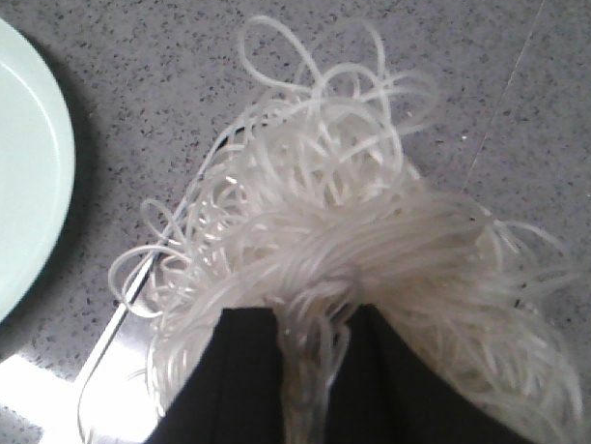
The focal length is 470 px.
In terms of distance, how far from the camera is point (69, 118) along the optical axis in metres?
0.20

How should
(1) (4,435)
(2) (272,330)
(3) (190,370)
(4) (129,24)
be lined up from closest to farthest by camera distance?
(2) (272,330), (3) (190,370), (1) (4,435), (4) (129,24)

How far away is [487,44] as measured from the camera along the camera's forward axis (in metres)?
0.27

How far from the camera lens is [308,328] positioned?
0.390 feet

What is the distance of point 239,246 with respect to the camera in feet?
0.50

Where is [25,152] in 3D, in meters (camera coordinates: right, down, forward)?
(-0.119, -0.031, 0.210)

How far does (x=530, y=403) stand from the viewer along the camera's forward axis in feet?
0.47

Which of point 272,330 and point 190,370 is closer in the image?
point 272,330

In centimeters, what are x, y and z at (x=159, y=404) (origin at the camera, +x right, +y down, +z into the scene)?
(-4.2, 5.6, 14.8)

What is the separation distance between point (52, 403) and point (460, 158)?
8.57 inches

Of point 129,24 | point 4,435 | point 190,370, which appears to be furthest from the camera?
point 129,24

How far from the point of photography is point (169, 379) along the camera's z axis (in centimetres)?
14.8

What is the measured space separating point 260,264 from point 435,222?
56 mm

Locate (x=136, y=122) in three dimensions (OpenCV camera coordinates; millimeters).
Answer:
(-77, -48, 229)

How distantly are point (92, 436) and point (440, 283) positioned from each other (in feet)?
0.48

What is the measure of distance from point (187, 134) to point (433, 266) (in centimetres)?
14.1

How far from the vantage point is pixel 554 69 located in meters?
0.27

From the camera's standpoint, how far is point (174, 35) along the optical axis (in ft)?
0.80

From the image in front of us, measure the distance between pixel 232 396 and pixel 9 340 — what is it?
155 millimetres

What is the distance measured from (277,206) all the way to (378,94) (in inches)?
4.91

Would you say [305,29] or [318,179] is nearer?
[318,179]

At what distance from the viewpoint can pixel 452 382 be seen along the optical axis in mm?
134

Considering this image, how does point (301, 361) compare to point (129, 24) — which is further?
point (129, 24)
